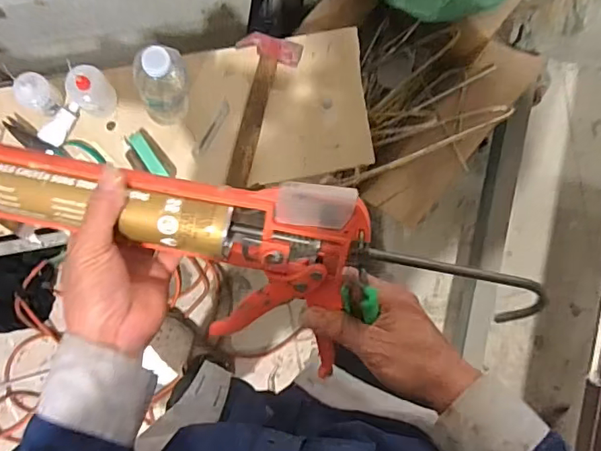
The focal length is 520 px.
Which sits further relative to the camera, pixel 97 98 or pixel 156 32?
pixel 156 32

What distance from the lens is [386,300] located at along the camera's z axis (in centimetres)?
42.0

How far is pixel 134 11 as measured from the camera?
0.897 meters

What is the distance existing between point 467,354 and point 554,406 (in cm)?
45.9

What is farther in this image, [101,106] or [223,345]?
[223,345]

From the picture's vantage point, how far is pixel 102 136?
29.78 inches

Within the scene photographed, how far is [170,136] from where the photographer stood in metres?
0.779

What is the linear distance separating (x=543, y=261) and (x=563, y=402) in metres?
0.376

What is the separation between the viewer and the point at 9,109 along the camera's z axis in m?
0.754

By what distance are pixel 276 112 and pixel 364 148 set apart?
0.480 ft

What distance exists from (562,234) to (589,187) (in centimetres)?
15.2

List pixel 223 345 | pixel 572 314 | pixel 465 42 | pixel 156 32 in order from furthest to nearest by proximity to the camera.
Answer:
1. pixel 572 314
2. pixel 223 345
3. pixel 465 42
4. pixel 156 32

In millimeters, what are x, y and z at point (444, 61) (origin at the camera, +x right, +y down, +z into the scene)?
(307, -352, 1179)

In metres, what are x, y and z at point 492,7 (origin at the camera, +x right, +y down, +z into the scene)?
(0.375, -0.430, 1.093)

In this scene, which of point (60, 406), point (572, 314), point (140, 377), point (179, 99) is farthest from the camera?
point (572, 314)

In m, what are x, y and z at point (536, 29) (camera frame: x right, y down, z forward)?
(0.470, -0.393, 1.119)

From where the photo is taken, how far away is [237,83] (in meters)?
0.792

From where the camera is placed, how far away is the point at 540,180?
56.02 inches

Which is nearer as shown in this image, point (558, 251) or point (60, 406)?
point (60, 406)

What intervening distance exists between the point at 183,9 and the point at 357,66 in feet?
1.162

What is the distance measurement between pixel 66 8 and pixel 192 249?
64.5 cm

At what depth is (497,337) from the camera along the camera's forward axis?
4.631 feet

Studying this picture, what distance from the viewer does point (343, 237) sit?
0.393 meters
